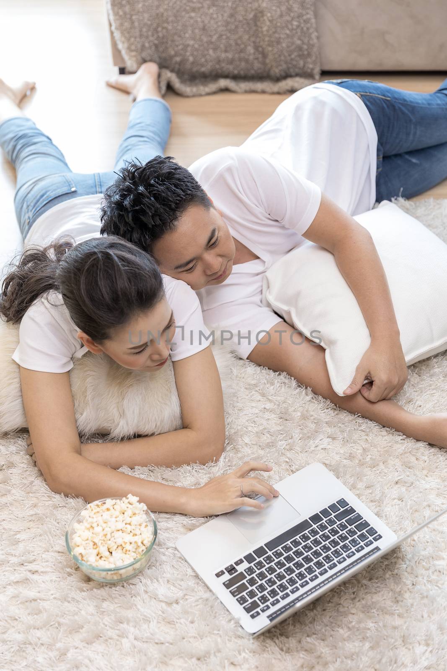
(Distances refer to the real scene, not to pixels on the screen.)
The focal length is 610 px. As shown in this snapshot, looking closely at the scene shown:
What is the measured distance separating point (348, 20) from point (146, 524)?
2138 millimetres

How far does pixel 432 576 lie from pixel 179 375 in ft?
1.90

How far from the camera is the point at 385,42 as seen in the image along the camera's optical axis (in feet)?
7.96

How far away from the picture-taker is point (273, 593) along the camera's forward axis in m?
0.94

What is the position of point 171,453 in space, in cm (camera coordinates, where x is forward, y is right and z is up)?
(120, -10, -23)

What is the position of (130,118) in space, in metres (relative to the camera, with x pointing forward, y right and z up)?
(2.11, -0.32, 0.75)

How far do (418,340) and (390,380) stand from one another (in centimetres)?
13

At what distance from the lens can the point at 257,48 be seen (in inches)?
93.4

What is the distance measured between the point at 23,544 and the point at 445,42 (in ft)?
7.91

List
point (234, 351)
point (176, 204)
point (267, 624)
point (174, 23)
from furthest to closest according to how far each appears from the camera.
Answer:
point (174, 23) > point (234, 351) > point (176, 204) > point (267, 624)

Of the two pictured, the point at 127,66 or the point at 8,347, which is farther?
the point at 127,66

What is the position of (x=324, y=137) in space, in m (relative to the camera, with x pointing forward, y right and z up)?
(1.58, 0.26, 0.52)

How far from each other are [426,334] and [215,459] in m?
0.54

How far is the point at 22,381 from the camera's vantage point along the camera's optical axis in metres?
1.16

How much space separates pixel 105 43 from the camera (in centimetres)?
280

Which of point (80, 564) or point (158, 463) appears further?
point (158, 463)

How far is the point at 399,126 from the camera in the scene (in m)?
1.73

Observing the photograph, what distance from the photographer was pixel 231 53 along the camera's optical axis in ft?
7.85

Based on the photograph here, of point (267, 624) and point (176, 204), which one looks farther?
point (176, 204)

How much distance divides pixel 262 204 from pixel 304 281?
0.20 m

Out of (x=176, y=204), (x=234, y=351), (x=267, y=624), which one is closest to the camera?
(x=267, y=624)

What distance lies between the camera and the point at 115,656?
2.99ft

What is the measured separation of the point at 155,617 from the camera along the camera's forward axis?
3.14 ft
